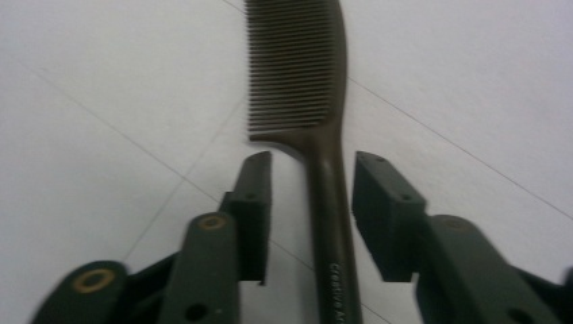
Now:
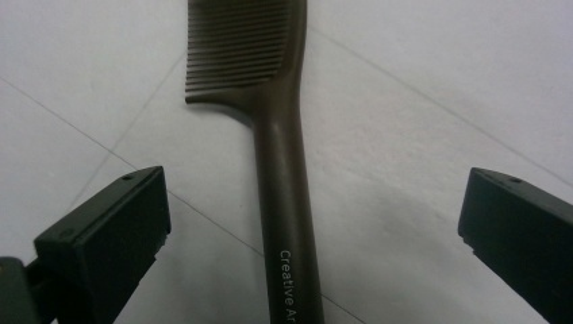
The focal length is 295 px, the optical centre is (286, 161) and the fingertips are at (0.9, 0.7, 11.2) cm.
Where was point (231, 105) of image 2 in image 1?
[286, 144]
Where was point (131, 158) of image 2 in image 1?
[201, 184]
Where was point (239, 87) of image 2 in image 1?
[293, 128]
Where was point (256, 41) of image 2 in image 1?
[306, 91]
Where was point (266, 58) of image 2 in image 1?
[315, 105]
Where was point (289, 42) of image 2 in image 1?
[334, 93]
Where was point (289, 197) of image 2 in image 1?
[337, 222]
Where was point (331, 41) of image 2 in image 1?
[366, 89]
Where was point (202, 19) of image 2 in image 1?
[261, 70]
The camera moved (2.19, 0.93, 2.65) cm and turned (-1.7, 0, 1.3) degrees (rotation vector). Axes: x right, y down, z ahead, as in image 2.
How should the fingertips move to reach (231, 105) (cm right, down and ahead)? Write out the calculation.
Match in image 1: (286, 144)
Lens distortion: small
With the camera's turn undone = (286, 144) rotated by (1.7, 0, -1.3) degrees = (286, 135)
Shift in x = 286 - 231 = 55 px
Pixels from centre = 286 - 286 = 0 px
Depth = (focal length · move right - pixels from centre · move ahead) / shift = (295 · 2.19 - 0 · 2.65) / 55 = (646.05 - 0) / 55 = 646.05 / 55 = 11.7 cm
Right of the camera = (x - centre x) · depth / focal length = (231 - 286) · 11.7 / 295 = -2.2 cm
Down from the camera = (y - centre y) · depth / focal length = (105 - 161) · 11.7 / 295 = -2.2 cm
Offset = (right, down, depth) - fingertips = (-2.2, -2.2, 11.7) - (0.9, 0.7, 11.2) = (-3.1, -2.9, 0.5) cm
Between the fingers? no
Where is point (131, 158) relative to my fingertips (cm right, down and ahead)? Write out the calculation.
Match in image 1: (201, 184)
Lens distortion: small
With the camera's turn undone = (201, 184) rotated by (1.7, 0, -1.3) degrees = (202, 177)
Shift in x = 202 - 131 = 71 px
Pixels from centre = 202 - 286 = -84 px
Depth = (focal length · move right - pixels from centre · move ahead) / shift = (295 · 2.19 - (-84) · 2.65) / 71 = (646.05 - (-222.6)) / 71 = 868.65 / 71 = 12.2 cm
Right of the camera = (x - centre x) · depth / focal length = (131 - 286) · 12.2 / 295 = -6.4 cm
Down from the camera = (y - centre y) · depth / focal length = (158 - 161) · 12.2 / 295 = -0.1 cm
Offset = (right, down, depth) - fingertips = (-6.4, -0.1, 12.2) - (0.9, 0.7, 11.2) = (-7.3, -0.8, 1.0) cm
Between the fingers? no
